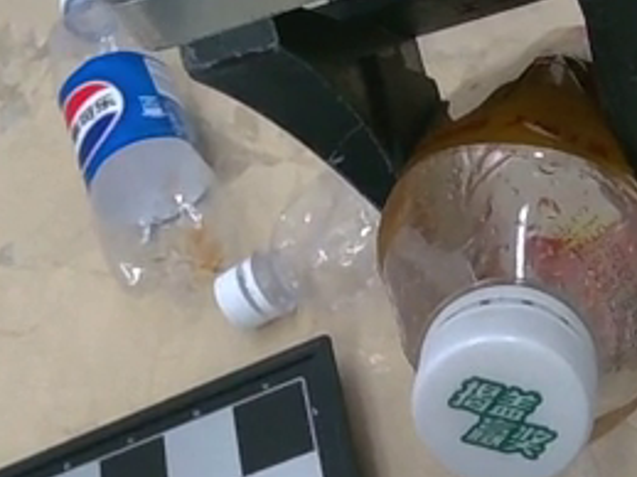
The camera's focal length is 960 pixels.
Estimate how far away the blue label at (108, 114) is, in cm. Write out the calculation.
Actual size ≈ 5.6 cm
Endpoints: (69, 130), (172, 89)
Apparent size = √((172 - 69)² + (130 - 89)²) = 111 px
Depth = focal length · actual size / apparent size = 960 · 5.6 / 111 = 48.4 cm
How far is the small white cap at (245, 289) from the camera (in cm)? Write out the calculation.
Actual size ≈ 3.1 cm
Endpoints: (230, 268), (270, 324)
Apparent size = √((270 - 230)² + (324 - 268)²) = 69 px
Depth = focal length · actual size / apparent size = 960 · 3.1 / 69 = 43.1 cm
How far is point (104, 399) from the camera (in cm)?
47.9
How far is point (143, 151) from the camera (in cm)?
46.4
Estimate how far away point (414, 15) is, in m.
0.22
